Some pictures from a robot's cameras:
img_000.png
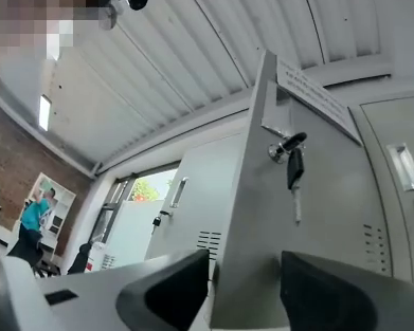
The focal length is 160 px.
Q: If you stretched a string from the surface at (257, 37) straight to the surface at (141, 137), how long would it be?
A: about 2.27 metres
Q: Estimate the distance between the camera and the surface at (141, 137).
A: about 2.69 metres
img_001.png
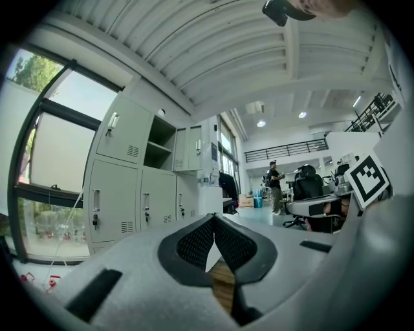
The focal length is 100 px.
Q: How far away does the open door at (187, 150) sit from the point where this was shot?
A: about 0.81 metres
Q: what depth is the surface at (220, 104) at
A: about 1.55 metres
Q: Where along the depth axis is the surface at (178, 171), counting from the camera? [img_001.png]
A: about 0.84 metres
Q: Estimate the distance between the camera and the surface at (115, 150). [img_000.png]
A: about 3.35 metres
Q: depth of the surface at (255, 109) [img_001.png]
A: about 4.13 metres
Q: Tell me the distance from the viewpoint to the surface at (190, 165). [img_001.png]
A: about 0.77 metres
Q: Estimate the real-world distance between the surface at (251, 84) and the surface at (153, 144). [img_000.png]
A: about 1.59 metres
